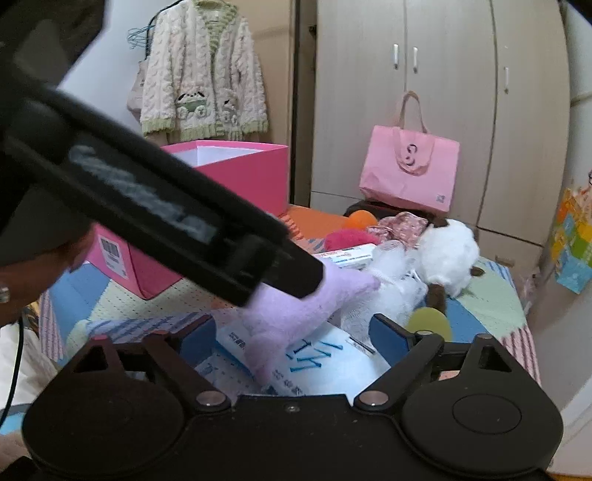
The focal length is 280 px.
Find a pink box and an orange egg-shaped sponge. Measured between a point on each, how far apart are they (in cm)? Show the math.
Pink box: pixel (251, 169), depth ≈ 32.8 cm
Orange egg-shaped sponge: pixel (360, 219), depth ≈ 31.7 cm
Offset across the image ≈ 14.6 cm
Depth offset = 32.8 - 31.7 = 1.1 cm
Distance = √(offset across the image² + depth offset²) = √(14.6² + 1.1²) = 14.6 cm
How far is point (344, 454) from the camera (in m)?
0.04
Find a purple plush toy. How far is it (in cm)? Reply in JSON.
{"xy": [276, 318], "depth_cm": 15.7}
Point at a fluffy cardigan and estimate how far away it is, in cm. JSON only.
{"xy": [204, 80], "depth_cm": 84.3}
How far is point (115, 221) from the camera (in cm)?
5.0
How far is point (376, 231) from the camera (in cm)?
30.6
